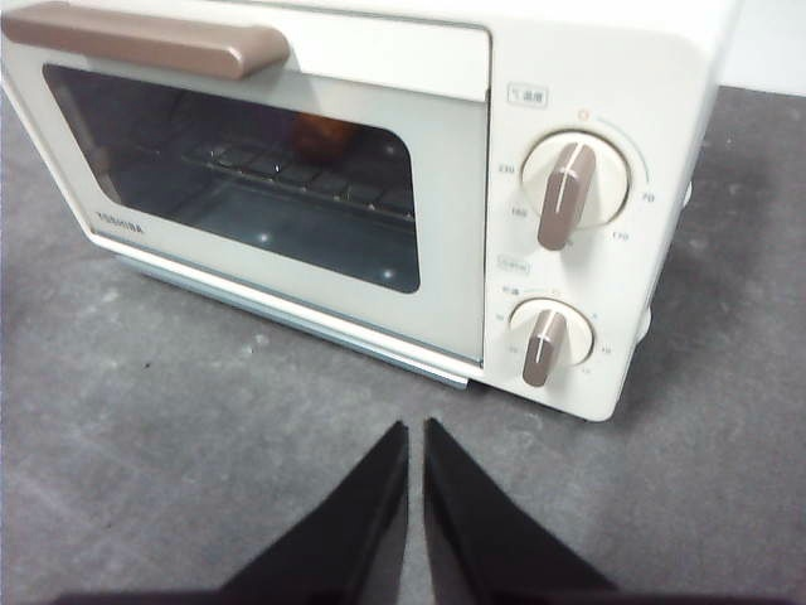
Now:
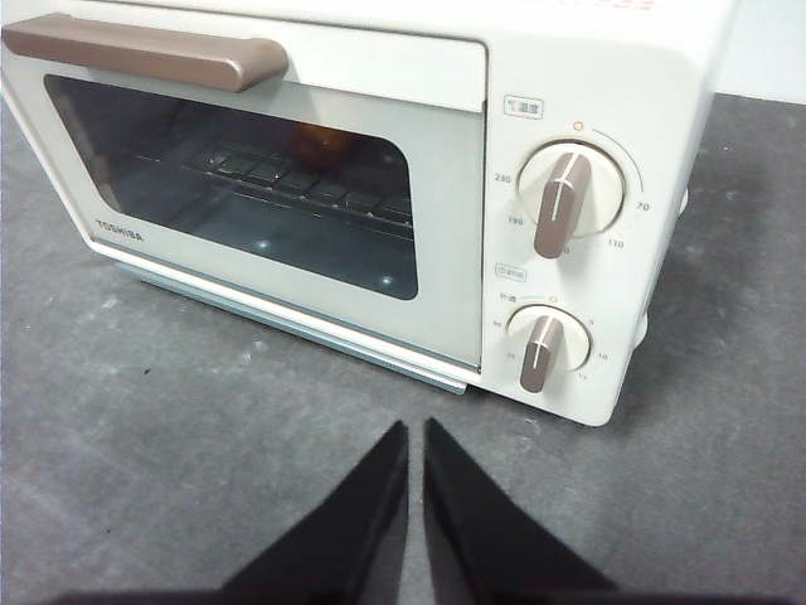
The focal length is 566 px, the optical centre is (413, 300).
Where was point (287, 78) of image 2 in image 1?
[288, 67]
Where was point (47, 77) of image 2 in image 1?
[46, 66]
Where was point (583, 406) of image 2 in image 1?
[586, 401]
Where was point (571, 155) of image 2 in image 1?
[575, 145]
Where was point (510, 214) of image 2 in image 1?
[513, 206]
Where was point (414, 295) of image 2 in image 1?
[416, 288]
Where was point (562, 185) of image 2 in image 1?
[566, 176]
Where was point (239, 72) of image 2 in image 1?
[240, 61]
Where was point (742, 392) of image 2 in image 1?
[745, 387]
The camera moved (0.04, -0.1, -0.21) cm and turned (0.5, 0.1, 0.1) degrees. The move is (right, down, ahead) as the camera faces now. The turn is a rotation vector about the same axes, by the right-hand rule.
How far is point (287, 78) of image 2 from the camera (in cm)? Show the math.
Match in image 1: (288, 67)
Lens distortion: small
With the camera's turn undone = (288, 67) rotated by (-0.5, -0.1, -0.1) degrees = (287, 73)
Shift in y = 73 − 78 = -5 px, too small to triangulate
Depth by eye ≈ 22.2 cm
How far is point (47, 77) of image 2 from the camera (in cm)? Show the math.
Match in image 1: (46, 66)
Lens distortion: small
With the camera's turn undone = (46, 66) rotated by (-0.5, -0.1, -0.1) degrees = (46, 72)
Shift in y = 72 − 77 = -5 px, too small to triangulate
Depth by eye ≈ 31.2 cm
